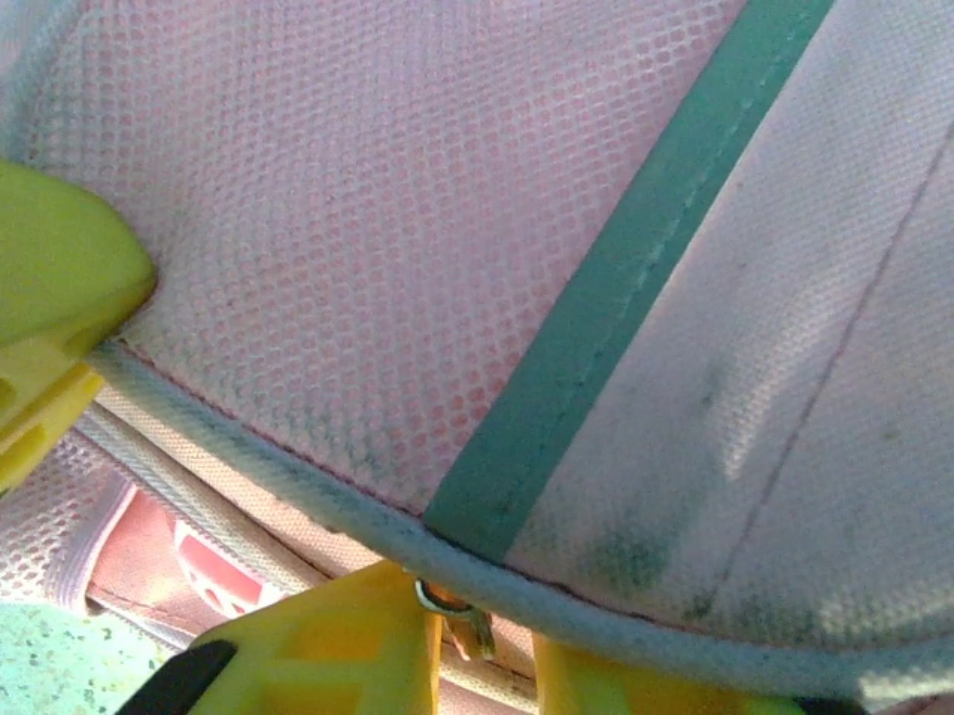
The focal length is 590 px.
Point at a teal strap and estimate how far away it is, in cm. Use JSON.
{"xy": [626, 285], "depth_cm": 7.7}
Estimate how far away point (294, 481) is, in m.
0.073
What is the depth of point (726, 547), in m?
0.072
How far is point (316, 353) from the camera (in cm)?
7.7
